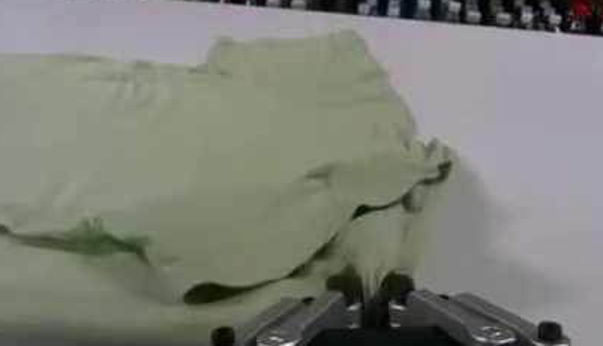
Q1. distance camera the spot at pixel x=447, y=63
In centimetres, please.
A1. 52 centimetres

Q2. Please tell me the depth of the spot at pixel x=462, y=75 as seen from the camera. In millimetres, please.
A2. 499 millimetres

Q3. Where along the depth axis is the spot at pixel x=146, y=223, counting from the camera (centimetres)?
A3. 31 centimetres

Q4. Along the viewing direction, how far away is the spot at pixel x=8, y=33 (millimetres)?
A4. 584 millimetres

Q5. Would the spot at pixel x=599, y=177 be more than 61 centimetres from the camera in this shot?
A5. no

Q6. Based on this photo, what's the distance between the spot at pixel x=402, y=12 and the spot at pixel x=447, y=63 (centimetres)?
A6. 91 centimetres

